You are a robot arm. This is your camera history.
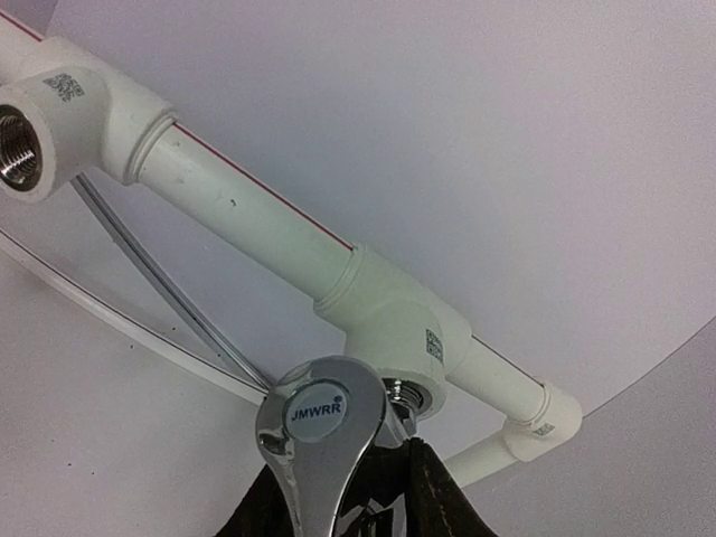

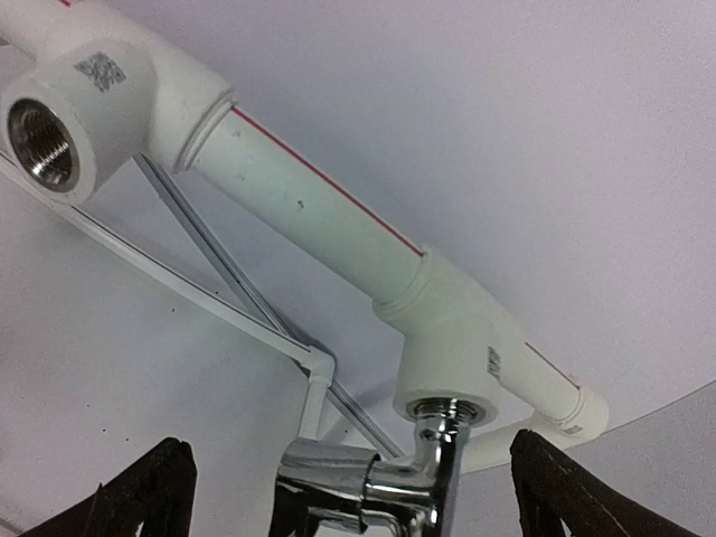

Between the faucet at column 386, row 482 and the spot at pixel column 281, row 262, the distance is 18.0 in.
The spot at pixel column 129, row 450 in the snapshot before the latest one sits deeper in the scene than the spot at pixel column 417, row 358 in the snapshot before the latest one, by 9.2 in.
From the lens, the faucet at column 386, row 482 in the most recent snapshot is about 4.8 in away.
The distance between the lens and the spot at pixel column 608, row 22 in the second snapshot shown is 10.1 in.
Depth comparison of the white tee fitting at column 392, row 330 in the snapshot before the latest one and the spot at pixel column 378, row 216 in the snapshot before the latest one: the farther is the spot at pixel column 378, row 216 in the snapshot before the latest one.
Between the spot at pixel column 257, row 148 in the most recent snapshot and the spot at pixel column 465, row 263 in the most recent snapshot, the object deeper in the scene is the spot at pixel column 465, row 263 in the most recent snapshot.
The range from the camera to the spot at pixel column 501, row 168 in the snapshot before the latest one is 15.0 in.
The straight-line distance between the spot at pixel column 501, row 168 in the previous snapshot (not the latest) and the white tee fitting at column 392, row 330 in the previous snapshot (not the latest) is 12.3 in.
